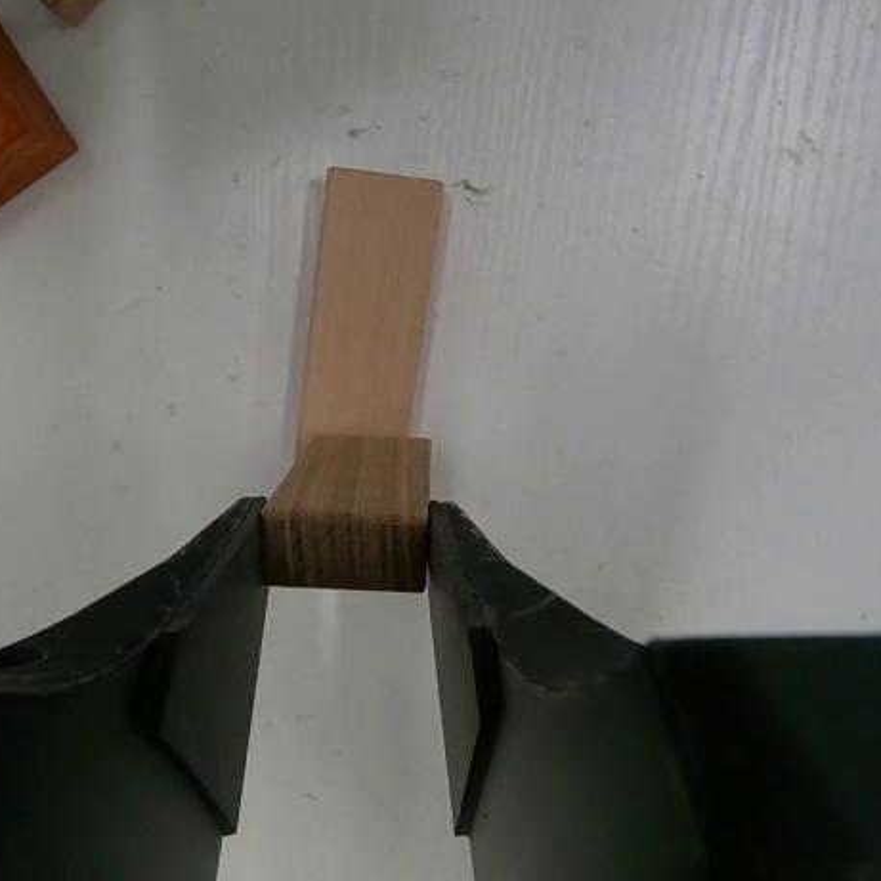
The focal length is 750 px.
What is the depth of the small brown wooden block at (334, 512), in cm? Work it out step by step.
Actual size ~ 3.0 cm
Edge pixels: (264, 510), (427, 515)
Apparent size = sqrt((427 - 264)**2 + (515 - 510)**2) = 163 px
Depth = focal length * actual size / apparent size = 750 * 3.0 / 163 = 13.8 cm
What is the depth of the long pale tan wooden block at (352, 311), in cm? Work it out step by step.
Actual size ~ 2.9 cm
Edge pixels: (313, 307), (425, 320)
Apparent size = sqrt((425 - 313)**2 + (320 - 307)**2) = 113 px
Depth = focal length * actual size / apparent size = 750 * 2.9 / 113 = 19.2 cm
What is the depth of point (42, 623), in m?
0.233
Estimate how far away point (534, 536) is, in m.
0.219
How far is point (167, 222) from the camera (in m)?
0.205
